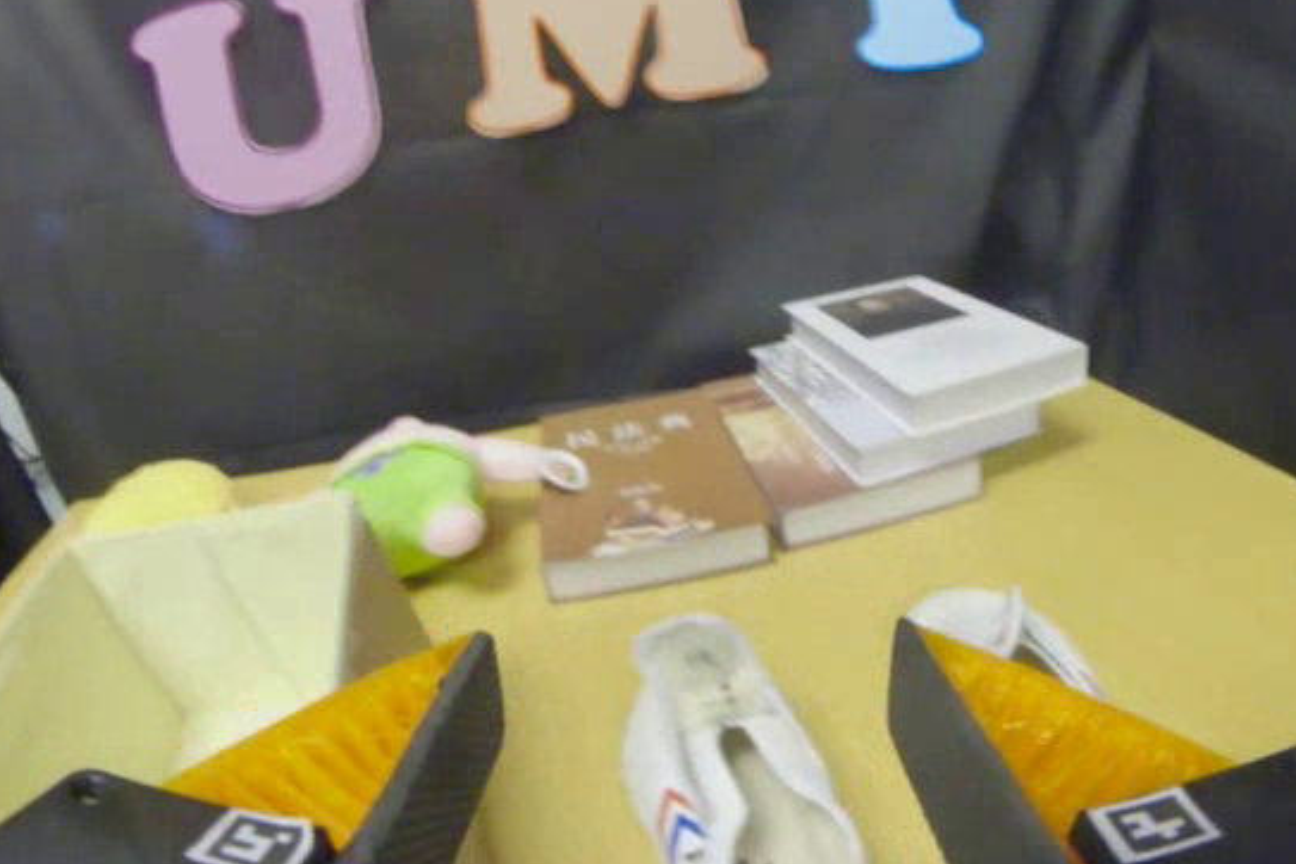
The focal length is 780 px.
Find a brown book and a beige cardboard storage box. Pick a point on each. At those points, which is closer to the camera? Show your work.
Brown book: at (662, 521), depth ≈ 55.0 cm
Beige cardboard storage box: at (194, 624), depth ≈ 36.0 cm
Compare the depths: 36.0 < 55.0
Answer: beige cardboard storage box
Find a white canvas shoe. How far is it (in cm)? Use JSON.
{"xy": [726, 772], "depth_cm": 27.9}
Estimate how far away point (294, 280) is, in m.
0.87
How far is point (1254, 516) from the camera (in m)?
0.48
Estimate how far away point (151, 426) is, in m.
0.86
